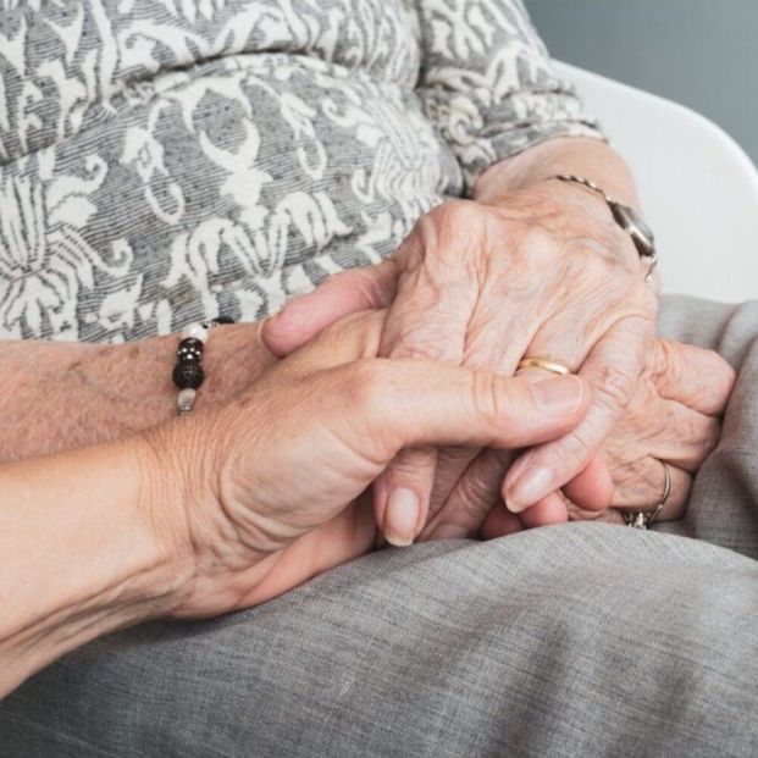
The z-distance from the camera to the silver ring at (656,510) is 53.1 centimeters.
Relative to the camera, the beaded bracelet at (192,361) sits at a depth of 50.6 centimeters.
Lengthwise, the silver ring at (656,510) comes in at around 2.2 centimeters.
